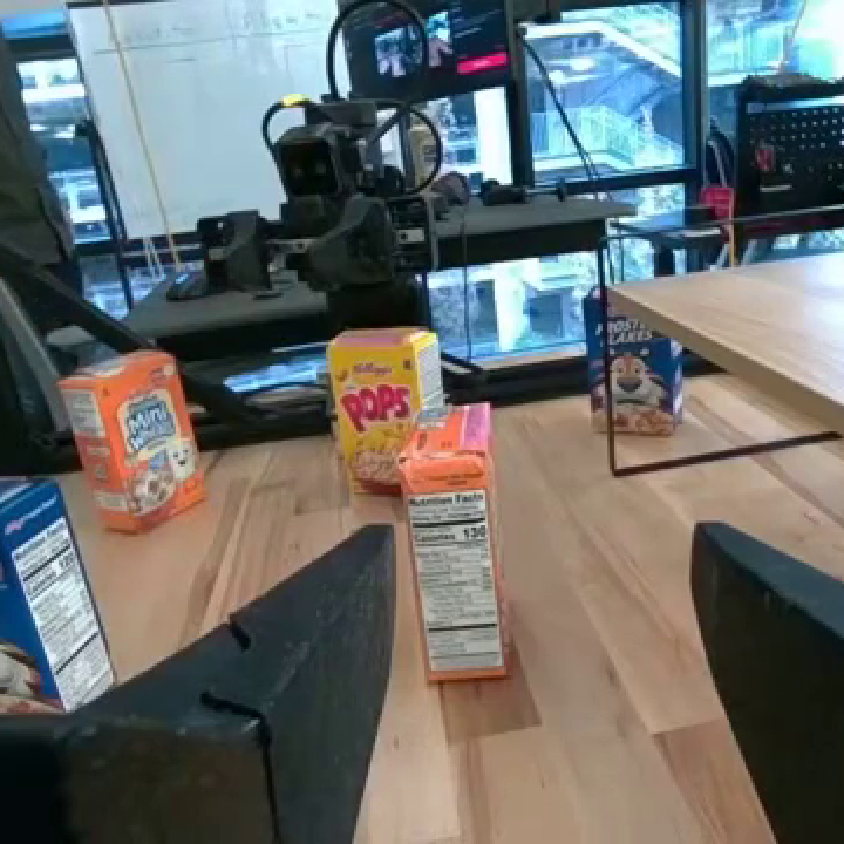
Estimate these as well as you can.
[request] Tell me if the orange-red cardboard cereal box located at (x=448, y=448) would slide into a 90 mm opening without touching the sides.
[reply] yes
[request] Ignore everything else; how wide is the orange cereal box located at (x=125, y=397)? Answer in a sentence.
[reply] Side to side, the width of the orange cereal box located at (x=125, y=397) is about 83 mm.
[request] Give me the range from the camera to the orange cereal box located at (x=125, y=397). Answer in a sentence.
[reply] The camera is separated from the orange cereal box located at (x=125, y=397) by 559 mm.
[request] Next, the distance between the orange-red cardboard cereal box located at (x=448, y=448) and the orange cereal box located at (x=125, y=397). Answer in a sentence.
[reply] Measured in 3D, the distance from the orange-red cardboard cereal box located at (x=448, y=448) to the orange cereal box located at (x=125, y=397) is 328 mm.
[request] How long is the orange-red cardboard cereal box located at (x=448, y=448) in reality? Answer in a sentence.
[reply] A ruler laid along the orange-red cardboard cereal box located at (x=448, y=448) would read about 133 mm.
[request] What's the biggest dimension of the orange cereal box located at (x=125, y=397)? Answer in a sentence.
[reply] Physically, the orange cereal box located at (x=125, y=397) is about 127 mm in length.
